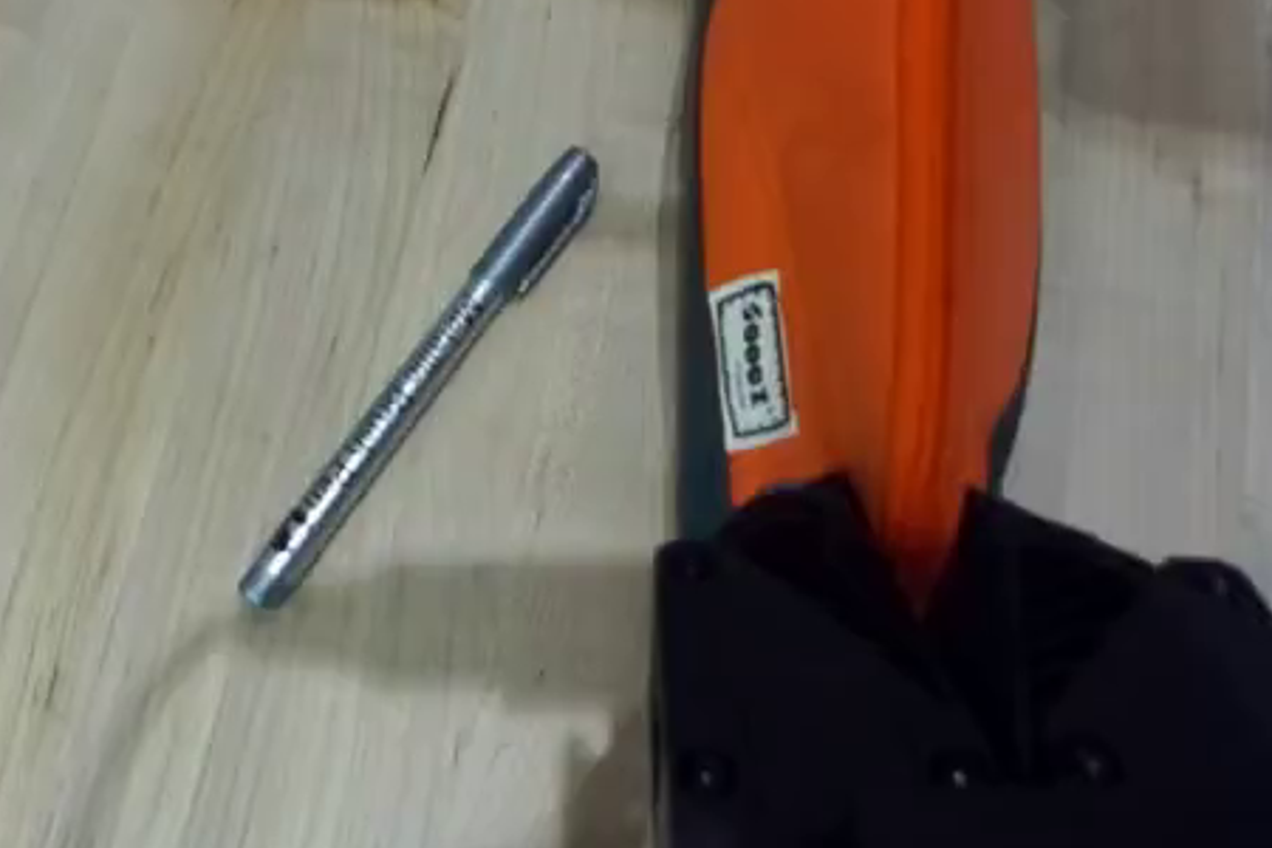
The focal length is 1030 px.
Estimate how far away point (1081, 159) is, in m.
0.288
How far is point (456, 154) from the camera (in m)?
0.284
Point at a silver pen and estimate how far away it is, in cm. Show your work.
Position in the image: (549, 216)
Edge pixels: (247, 602), (593, 161)
Apparent size = √((593 - 247)² + (602 - 161)²) = 561 px
Actual size ≈ 14.1 cm
Depth = focal length · actual size / apparent size = 1030 · 14.1 / 561 = 25.9 cm
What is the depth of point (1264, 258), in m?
0.282
